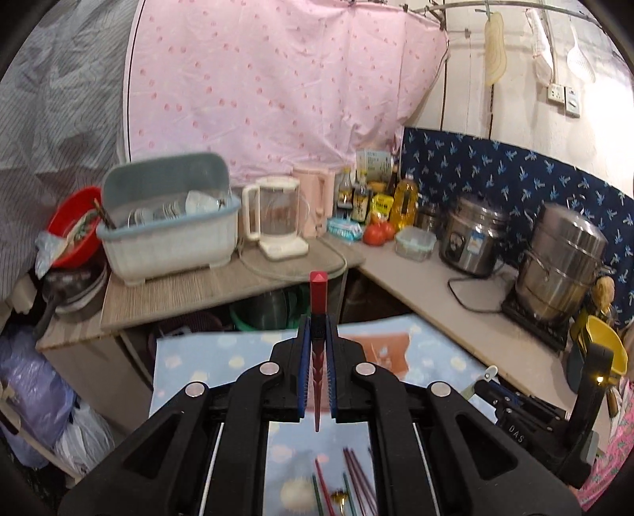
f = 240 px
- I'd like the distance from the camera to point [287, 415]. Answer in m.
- 0.063 meters
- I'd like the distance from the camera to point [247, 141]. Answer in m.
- 0.776 meters
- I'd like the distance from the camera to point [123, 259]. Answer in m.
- 0.468 meters
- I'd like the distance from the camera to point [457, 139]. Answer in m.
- 0.910 meters
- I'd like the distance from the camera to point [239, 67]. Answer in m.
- 0.608 meters
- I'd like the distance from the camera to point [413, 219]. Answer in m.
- 1.007 meters
